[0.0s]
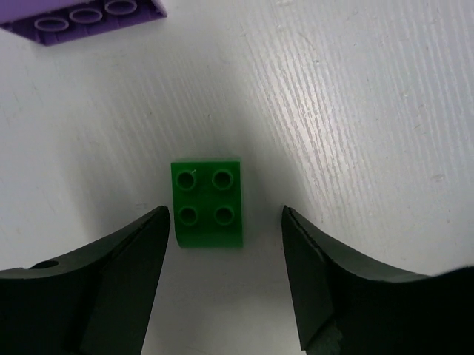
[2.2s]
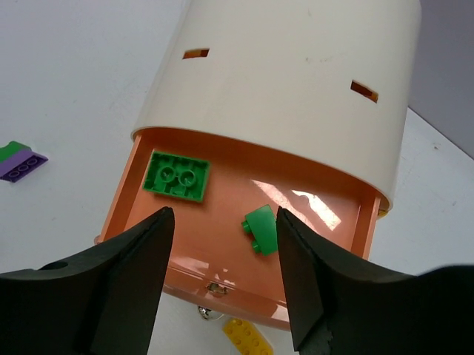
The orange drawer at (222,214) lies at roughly 232mm from the camera.
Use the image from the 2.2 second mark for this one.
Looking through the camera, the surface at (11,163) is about 422mm away.
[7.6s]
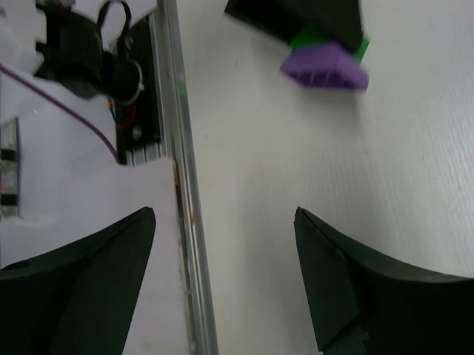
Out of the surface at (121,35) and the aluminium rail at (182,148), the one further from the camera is the surface at (121,35).
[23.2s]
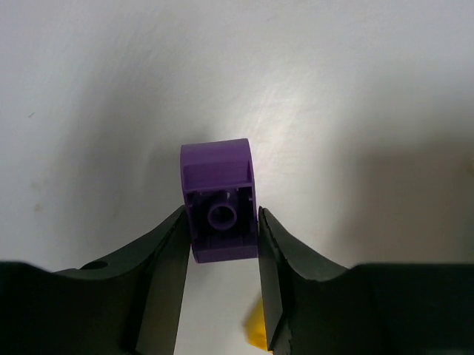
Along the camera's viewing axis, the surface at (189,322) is 227mm out.
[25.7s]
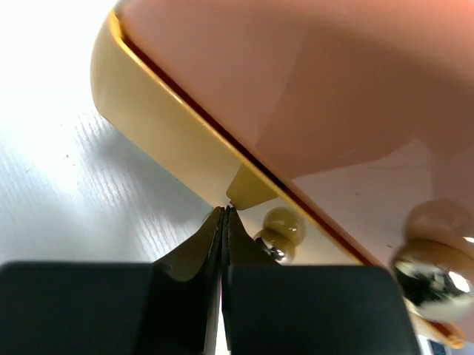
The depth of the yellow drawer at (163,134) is 121mm.
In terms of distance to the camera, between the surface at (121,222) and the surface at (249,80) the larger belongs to the surface at (121,222).
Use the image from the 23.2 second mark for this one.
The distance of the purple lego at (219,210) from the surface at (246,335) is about 153mm.
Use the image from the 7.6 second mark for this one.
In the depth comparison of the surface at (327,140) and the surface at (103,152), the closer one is the surface at (327,140).
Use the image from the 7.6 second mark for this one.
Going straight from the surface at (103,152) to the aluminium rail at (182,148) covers 180mm.
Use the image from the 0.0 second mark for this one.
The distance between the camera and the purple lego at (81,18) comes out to 123mm.
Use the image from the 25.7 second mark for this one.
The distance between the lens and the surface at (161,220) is 252mm.
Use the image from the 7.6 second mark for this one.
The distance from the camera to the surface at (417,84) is 247mm.
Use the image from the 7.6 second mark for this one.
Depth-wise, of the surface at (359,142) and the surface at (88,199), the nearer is the surface at (359,142).
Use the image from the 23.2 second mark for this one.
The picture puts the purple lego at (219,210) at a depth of 131mm.
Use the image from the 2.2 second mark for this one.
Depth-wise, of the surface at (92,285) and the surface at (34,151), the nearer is the surface at (92,285).
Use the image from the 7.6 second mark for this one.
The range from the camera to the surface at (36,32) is 302mm.
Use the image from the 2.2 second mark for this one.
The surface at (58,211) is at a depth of 436mm.
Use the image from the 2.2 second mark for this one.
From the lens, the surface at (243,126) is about 167mm away.
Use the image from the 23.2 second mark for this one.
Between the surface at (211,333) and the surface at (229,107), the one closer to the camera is the surface at (229,107).
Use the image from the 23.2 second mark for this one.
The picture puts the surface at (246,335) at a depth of 234mm.
